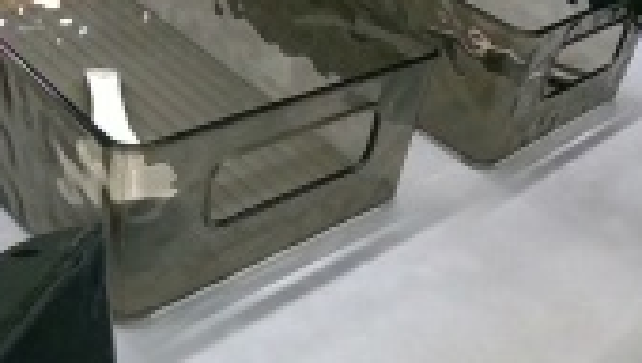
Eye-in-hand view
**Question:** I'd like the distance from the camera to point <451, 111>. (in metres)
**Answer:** 0.410

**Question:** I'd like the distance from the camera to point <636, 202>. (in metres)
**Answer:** 0.412

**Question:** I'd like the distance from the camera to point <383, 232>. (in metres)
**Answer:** 0.359

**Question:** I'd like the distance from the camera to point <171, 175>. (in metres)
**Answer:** 0.260

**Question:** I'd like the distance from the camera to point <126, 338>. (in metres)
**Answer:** 0.287

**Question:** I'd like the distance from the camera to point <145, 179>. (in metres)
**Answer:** 0.254

